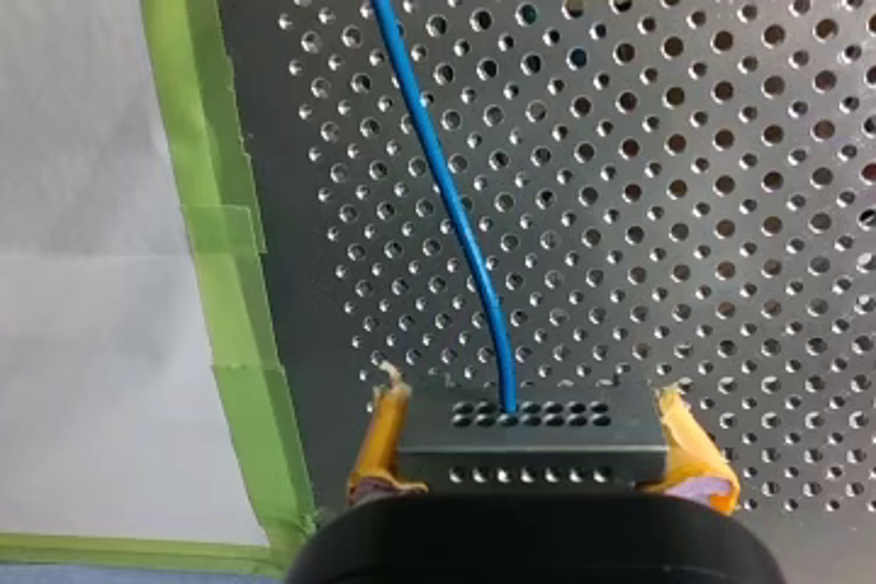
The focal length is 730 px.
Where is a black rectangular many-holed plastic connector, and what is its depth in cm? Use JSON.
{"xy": [577, 444], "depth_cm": 10.9}
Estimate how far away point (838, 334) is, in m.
0.34
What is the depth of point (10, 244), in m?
0.43
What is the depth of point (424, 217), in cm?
35.7
